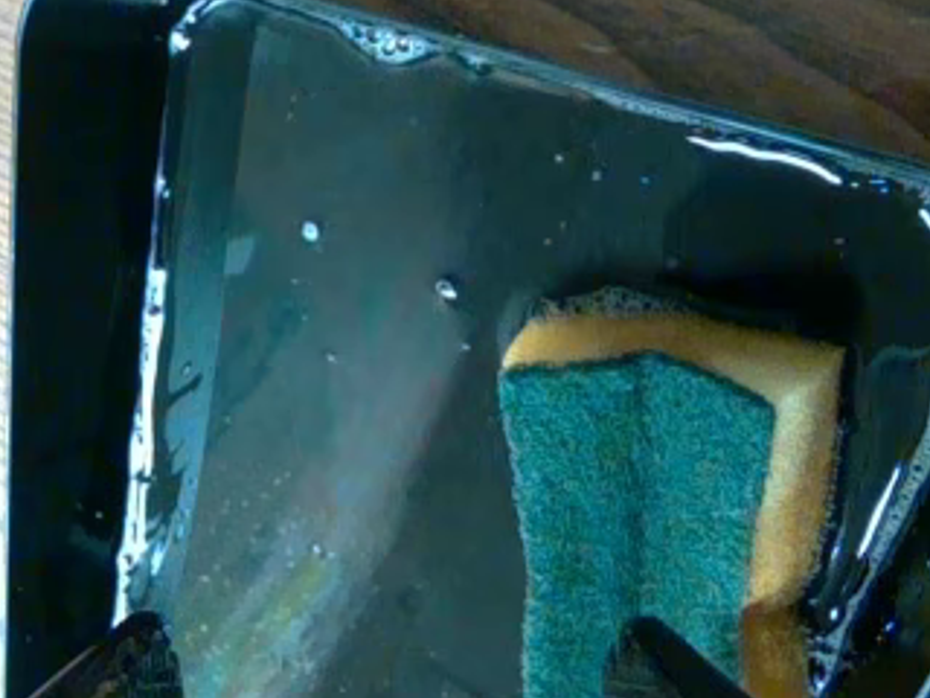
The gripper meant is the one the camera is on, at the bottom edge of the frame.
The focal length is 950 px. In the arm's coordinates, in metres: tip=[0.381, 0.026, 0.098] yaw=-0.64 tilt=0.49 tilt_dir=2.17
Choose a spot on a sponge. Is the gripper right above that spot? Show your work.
Sponge: at (664, 402)
Going straight down, the gripper lands at: (580, 424)
Gap right in the picture ≈ 0.013 m
Gap up in the picture ≈ 0.006 m
Picture right, in the arm's axes = (cos(yaw), sin(yaw)) = (cos(-0.64), sin(-0.64)) = (0.802, -0.597)
Picture up, in the arm's axes = (-sin(yaw), cos(yaw)) = (0.597, 0.802)
Move = gap right × picture right + gap up × picture up = 0.013 × (0.802, -0.597) + 0.006 × (0.597, 0.802) = (0.014, -0.003) m
Goal = tip + move = (0.381, 0.026) + (0.014, -0.003) = (0.395, 0.023) m
Length of the move = √(0.014² + (-0.003)²) = 0.014 m
Lined up (within 0.02 m)? 0.014 < 0.02, so yes
